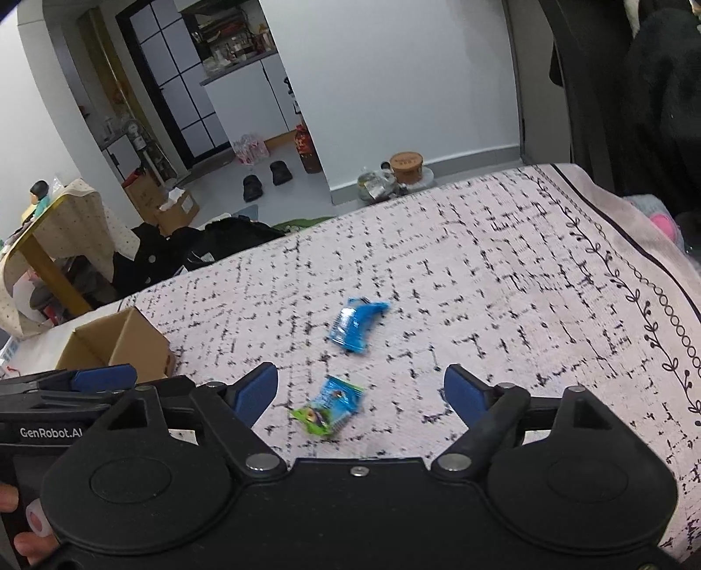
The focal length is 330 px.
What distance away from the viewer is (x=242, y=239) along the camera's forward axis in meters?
1.145

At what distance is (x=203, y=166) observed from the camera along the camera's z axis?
2708mm

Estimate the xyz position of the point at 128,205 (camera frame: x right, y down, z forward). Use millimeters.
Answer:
(-1329, -477, 1492)

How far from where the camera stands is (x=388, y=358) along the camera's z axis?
295 mm

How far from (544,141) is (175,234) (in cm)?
176.7

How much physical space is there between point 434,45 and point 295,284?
117.3 cm

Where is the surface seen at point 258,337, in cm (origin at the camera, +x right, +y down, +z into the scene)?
(-12.0, 5.8, 37.1)

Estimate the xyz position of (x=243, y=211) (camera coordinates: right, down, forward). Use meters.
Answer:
(-0.639, -0.427, 1.697)

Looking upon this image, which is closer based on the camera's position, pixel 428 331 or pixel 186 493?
pixel 186 493

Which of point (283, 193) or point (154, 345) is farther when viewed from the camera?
point (283, 193)

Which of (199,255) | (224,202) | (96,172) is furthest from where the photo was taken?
(224,202)

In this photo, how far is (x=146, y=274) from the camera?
1.302 metres

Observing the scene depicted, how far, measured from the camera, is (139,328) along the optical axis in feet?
1.076

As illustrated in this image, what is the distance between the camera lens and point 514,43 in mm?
949

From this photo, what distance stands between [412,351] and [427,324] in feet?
0.105

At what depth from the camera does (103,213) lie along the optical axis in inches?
30.87

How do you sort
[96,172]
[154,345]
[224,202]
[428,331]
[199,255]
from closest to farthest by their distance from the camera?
[428,331] → [154,345] → [199,255] → [96,172] → [224,202]

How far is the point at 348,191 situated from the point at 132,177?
1.394 m

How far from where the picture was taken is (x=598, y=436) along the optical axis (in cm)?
5.4

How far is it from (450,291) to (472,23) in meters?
1.264

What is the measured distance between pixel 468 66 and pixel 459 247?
1161mm

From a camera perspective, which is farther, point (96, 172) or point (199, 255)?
point (96, 172)

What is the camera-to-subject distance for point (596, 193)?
32.1 centimetres
